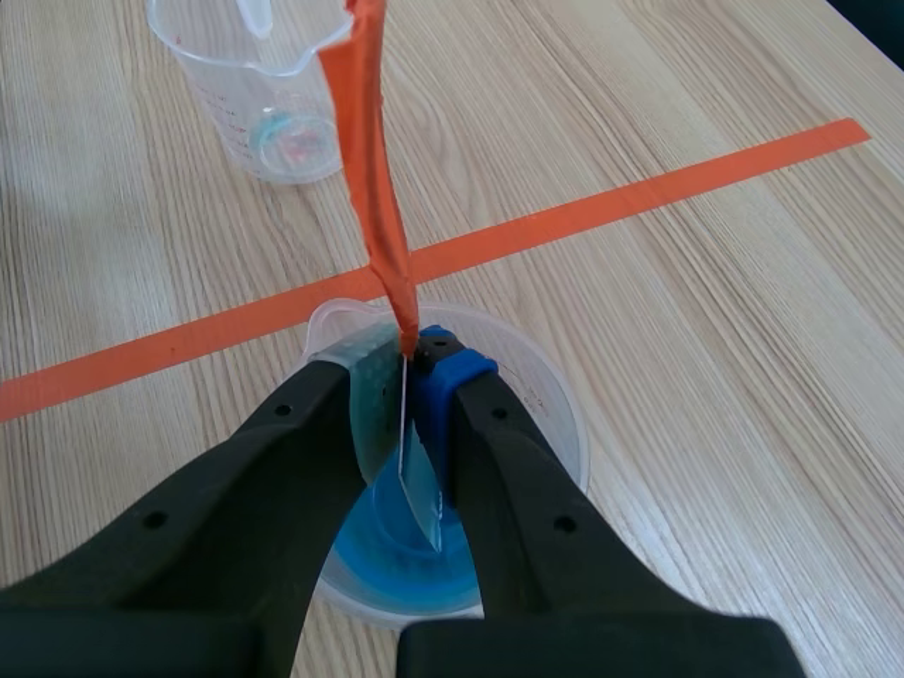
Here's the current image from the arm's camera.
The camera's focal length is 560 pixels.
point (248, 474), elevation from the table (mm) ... 168
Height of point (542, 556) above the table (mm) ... 179
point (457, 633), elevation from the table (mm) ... 195
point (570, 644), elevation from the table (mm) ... 195
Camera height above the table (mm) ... 245
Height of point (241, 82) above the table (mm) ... 53
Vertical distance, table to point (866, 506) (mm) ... 0
